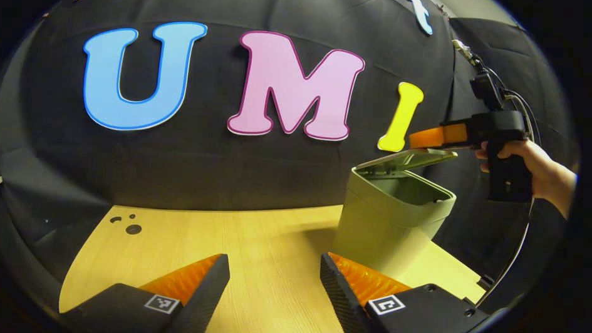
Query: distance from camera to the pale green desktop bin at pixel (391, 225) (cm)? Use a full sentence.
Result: The range from the camera to the pale green desktop bin at pixel (391, 225) is 31.7 centimeters.
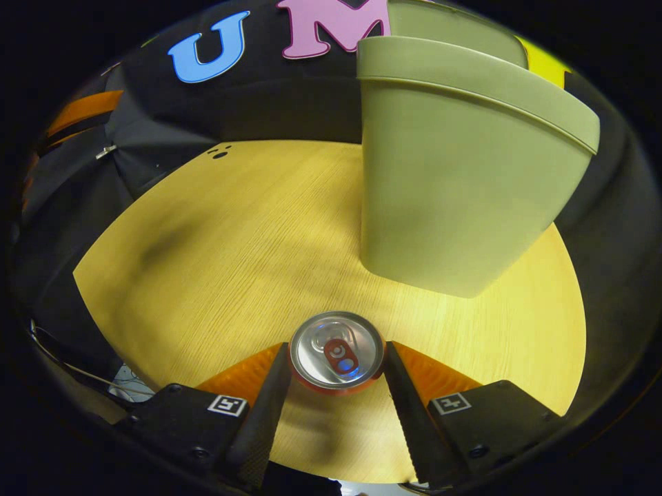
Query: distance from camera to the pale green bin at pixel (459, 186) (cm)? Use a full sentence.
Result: The range from the camera to the pale green bin at pixel (459, 186) is 13.1 centimeters.
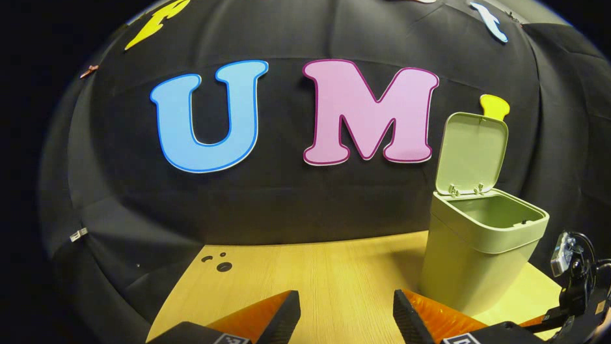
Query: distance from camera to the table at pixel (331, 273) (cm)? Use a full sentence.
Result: The range from the camera to the table at pixel (331, 273) is 51.4 centimeters.
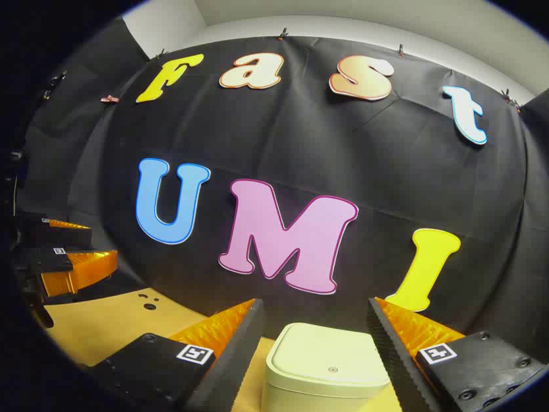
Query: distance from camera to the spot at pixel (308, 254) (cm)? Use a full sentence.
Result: The range from the camera to the spot at pixel (308, 254) is 53.1 centimeters.
